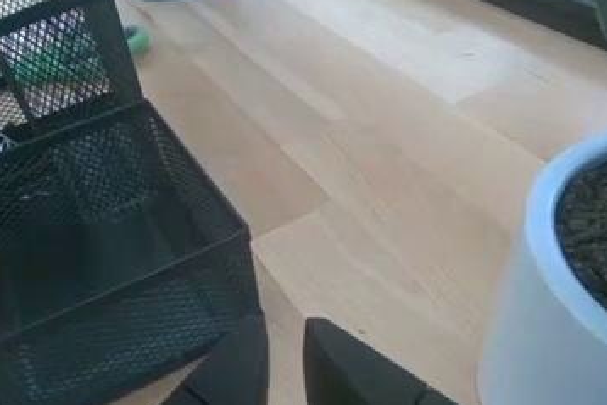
> After the wrist spins the camera 180 degrees about its viewing axis, where does the round white plant pot @ (587, 392) appear, left or right?
left
> If only the right half of the picture were blacked out, would the round white plant pot @ (587, 392) be mostly blacked out too?
yes
> Rotate the picture 90 degrees clockwise: which edge, top or bottom, is the organizer @ (87, 227) now closer to?
top
